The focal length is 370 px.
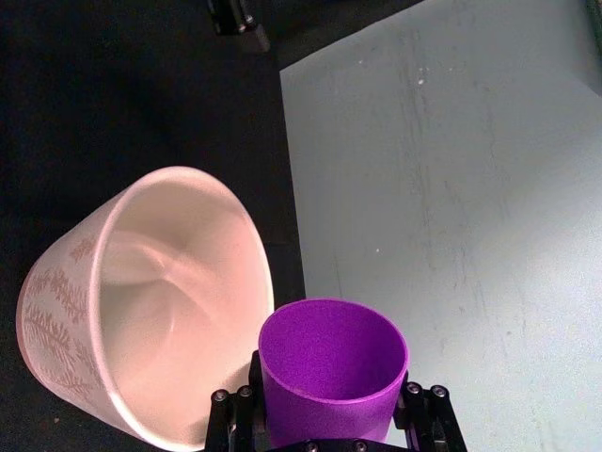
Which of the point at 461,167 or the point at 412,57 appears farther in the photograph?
the point at 412,57

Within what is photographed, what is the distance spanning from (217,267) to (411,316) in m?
0.549

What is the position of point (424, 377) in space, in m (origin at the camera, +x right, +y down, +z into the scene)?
(0.232, 0.281, 0.689)

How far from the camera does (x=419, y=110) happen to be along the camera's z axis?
0.737m

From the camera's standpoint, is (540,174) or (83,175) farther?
(540,174)

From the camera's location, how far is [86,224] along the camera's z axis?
0.162 meters

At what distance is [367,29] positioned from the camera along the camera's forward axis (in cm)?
79.7

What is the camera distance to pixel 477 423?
64.7cm

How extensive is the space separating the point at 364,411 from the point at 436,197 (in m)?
0.652

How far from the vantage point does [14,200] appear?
0.188 m

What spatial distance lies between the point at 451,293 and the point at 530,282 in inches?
5.13

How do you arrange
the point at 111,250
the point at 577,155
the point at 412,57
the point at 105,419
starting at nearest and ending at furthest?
the point at 105,419
the point at 111,250
the point at 577,155
the point at 412,57

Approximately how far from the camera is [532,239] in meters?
0.640

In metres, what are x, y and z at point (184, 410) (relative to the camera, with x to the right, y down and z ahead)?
(-0.061, 0.097, 0.195)

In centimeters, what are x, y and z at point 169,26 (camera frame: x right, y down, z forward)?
(-11.6, -17.7, 32.6)

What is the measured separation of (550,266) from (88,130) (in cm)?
69.7

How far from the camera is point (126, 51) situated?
27.5 centimetres

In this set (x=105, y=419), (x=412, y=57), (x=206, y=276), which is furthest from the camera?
(x=412, y=57)

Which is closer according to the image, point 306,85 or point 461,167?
point 461,167

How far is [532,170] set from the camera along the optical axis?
0.650 m

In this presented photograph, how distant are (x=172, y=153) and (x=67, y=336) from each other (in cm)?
19.0

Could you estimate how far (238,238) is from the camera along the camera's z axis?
24.3 centimetres

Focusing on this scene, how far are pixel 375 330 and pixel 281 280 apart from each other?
0.904ft
